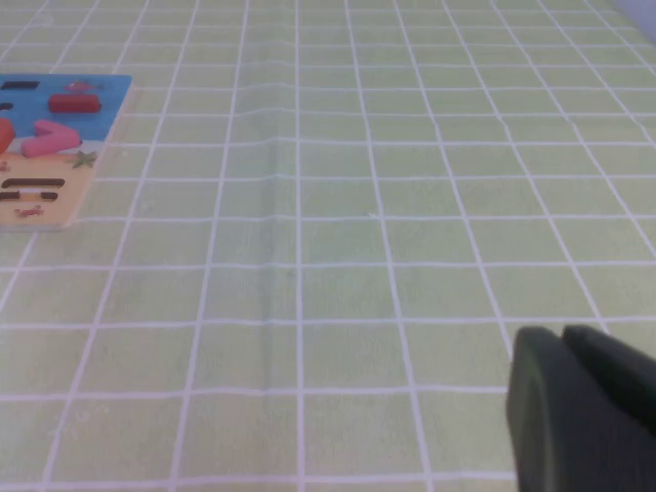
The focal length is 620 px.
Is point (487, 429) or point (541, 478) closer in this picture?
point (541, 478)

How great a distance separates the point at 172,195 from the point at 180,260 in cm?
5.9

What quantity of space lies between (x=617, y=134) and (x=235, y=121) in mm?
262

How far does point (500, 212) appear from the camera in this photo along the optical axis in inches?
14.07

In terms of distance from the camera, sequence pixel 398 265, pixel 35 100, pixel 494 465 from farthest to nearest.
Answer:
pixel 35 100 → pixel 398 265 → pixel 494 465

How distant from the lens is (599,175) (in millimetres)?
388

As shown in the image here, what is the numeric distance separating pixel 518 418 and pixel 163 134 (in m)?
0.353

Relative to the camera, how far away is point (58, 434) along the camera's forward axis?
0.803 ft

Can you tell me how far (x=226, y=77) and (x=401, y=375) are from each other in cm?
30.6

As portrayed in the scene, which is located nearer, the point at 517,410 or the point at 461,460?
the point at 517,410

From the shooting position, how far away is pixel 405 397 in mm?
260

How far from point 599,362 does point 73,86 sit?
445 mm

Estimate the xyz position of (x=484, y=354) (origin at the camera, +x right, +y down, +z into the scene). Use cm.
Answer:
(7.4, 4.5, 27.9)

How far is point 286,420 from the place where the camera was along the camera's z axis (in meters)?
0.250

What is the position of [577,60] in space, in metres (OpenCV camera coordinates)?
(0.212, -0.158, 0.514)

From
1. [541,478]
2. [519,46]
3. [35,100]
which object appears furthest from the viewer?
[519,46]

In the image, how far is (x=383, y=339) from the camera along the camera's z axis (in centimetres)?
28.4

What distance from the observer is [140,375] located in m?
0.266

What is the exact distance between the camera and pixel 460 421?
0.252 m

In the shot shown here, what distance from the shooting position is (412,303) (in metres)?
0.301

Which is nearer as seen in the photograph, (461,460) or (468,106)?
(461,460)

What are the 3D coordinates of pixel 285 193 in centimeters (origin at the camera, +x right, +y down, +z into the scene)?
(-2.0, -3.6, 36.9)

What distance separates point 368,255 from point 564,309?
0.099m
